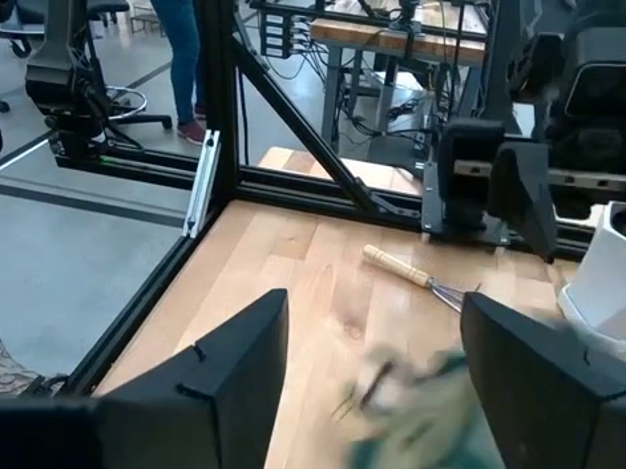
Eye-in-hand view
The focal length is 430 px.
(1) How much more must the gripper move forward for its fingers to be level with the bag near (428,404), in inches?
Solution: That'd be 9.3 inches.
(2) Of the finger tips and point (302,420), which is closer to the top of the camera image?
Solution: The finger tips are closer to the top edge than point (302,420).
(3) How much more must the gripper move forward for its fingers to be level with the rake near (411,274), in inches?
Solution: That'd be 15.8 inches.
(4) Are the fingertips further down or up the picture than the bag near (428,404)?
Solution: In the picture, the fingertips appear further up.
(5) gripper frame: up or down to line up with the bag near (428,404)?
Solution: In the gripper's own frame, pointing straight at the bag near (428,404) requires the gripper to move down.
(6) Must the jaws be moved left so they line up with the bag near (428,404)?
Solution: no
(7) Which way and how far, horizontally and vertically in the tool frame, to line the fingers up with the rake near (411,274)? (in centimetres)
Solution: The gripper should go 8.0 centimetres to the right and 18.1 centimetres down.
